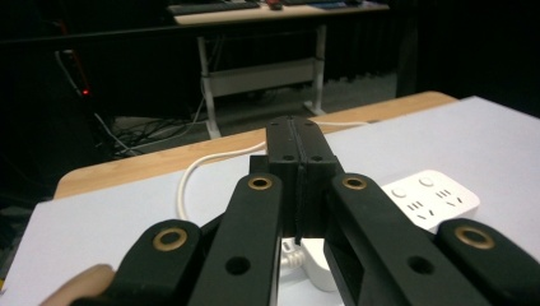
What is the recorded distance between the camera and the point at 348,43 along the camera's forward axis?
247.6 centimetres

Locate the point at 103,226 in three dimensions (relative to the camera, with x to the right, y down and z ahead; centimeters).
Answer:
(-18.7, 8.4, 31.0)

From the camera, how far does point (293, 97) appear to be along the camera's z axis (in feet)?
7.686

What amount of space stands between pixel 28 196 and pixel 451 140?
1486mm

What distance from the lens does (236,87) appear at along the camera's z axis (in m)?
1.771

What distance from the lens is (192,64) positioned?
1820mm

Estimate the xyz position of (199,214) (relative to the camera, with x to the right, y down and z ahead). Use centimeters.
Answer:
(-8.2, 7.4, 32.5)

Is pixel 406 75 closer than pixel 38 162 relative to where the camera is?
No

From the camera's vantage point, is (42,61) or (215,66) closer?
(42,61)

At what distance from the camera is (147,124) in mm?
1994

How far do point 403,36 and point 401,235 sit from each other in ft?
5.622

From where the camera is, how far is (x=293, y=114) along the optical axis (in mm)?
2073

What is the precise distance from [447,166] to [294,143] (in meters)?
0.385

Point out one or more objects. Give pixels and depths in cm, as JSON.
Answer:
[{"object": "power strip", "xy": [432, 196], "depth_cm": 29.6}]

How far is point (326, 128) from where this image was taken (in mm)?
513

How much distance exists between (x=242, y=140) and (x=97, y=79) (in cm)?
171.7

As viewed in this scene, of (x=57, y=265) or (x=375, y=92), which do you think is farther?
(x=375, y=92)

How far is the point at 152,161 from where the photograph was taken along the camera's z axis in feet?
1.478
